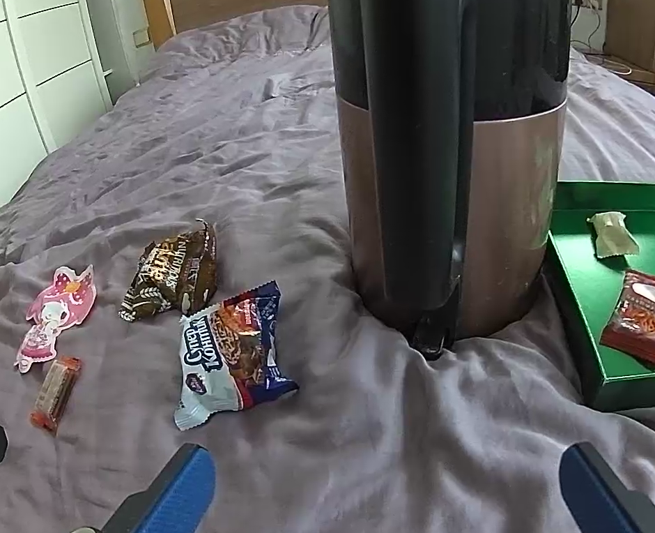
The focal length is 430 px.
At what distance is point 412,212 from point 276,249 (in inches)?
8.08

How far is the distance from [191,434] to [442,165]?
8.08 inches

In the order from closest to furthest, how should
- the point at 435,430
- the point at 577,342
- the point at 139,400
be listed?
the point at 435,430
the point at 577,342
the point at 139,400

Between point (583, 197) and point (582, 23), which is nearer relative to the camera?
point (583, 197)

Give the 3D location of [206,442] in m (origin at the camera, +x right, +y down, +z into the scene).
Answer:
(-0.074, 0.101, 0.232)

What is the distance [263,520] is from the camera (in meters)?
0.185

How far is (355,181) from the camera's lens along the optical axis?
0.256 m

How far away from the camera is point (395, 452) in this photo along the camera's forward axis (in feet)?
0.661

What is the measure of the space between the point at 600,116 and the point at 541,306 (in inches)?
16.40

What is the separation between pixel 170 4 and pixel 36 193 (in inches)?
51.58

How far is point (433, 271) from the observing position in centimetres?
17.0

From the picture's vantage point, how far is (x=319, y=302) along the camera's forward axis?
291 millimetres

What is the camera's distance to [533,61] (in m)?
0.166

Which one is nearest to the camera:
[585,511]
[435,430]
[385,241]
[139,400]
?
[585,511]

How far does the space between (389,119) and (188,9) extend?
188.8cm

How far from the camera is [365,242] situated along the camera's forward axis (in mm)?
282

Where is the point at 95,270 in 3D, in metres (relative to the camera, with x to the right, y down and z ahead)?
(-0.236, -0.003, 0.391)

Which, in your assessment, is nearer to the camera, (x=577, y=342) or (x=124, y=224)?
(x=577, y=342)

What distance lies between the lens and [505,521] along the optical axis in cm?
15.5

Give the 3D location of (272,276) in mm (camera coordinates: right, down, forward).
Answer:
(-42, 7, 325)

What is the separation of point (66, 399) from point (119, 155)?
485mm

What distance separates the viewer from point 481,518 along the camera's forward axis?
15.9 centimetres
